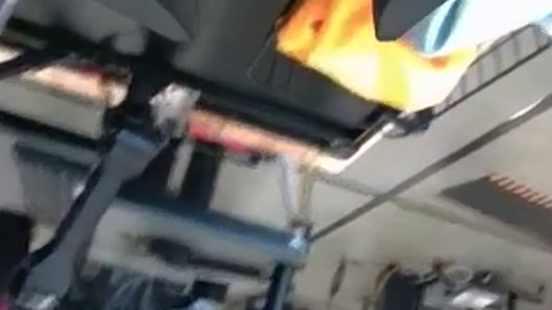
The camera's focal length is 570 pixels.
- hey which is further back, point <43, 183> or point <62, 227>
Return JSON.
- {"result": "point <43, 183>"}
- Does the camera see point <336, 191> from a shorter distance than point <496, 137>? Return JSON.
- {"result": false}
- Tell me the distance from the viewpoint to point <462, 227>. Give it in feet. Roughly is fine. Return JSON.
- {"result_ft": 13}
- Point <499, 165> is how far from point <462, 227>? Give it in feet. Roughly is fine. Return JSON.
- {"result_ft": 3}
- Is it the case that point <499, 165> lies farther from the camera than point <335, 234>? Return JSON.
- {"result": false}
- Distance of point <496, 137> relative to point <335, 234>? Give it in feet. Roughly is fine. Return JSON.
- {"result_ft": 7}
